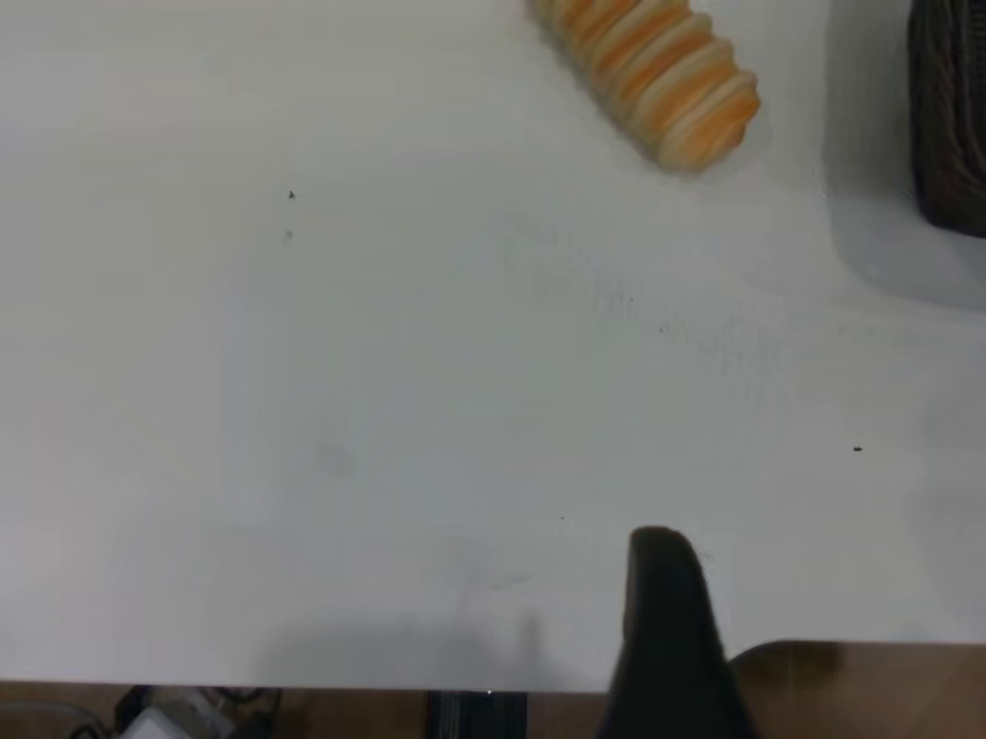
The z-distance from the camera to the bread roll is 449 mm.
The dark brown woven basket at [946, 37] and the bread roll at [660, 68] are 124 mm apart.
